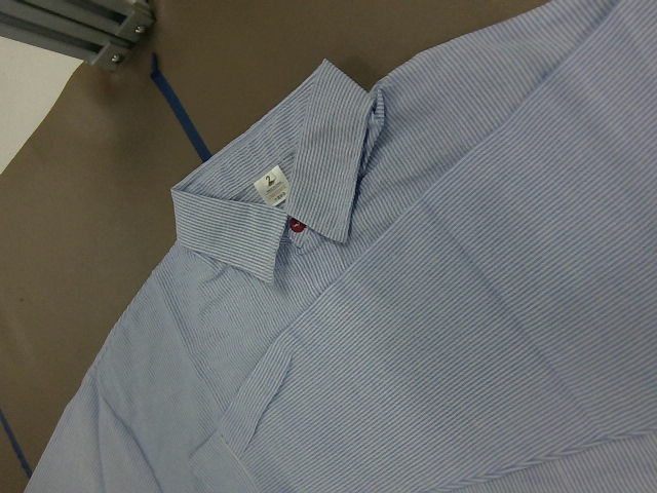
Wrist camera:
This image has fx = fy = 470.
Q1. Report the depth value at point (8, 342). Reply in plain English.
A1. Close to 20.0 inches.

Q2. Report the depth value at point (365, 390). Reply in plain English.
A2. Close to 13.3 inches.

Q3. Report the depth value at point (181, 103). Reply in plain English.
A3. Close to 15.1 inches.

Q4. Report the depth value at point (94, 82). Reply in plain English.
A4. Close to 16.5 inches.

Q5. Report the depth value at point (511, 408). Reply in plain English.
A5. Close to 11.7 inches.

Q6. Report the depth value at point (278, 126). Reply in plain English.
A6. Close to 13.6 inches.

